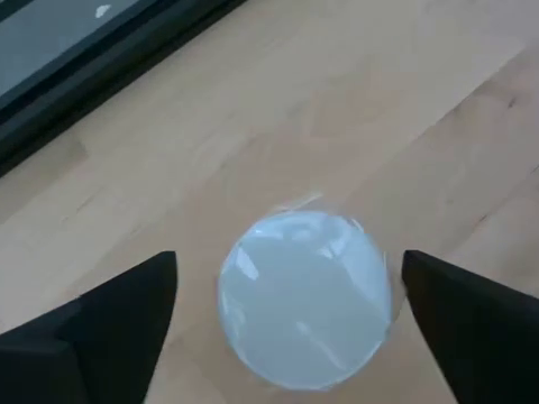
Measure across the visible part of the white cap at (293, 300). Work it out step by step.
True span ≈ 4.4 cm
Opposite edges: (218, 300), (392, 300)
Apparent span = 392 − 218 = 174 px
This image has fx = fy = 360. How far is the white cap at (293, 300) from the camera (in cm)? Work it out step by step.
Distance from the camera = focal length × true span ÷ apparent span = 360 × 4.4 ÷ 174 = 9.1 cm
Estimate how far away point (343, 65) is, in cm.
18.0
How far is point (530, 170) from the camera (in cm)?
16.4
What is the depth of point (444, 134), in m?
0.170
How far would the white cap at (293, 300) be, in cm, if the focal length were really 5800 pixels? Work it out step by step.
Distance from the camera = focal length × true span ÷ apparent span = 5800 × 4.4 ÷ 174 = 146.7 cm
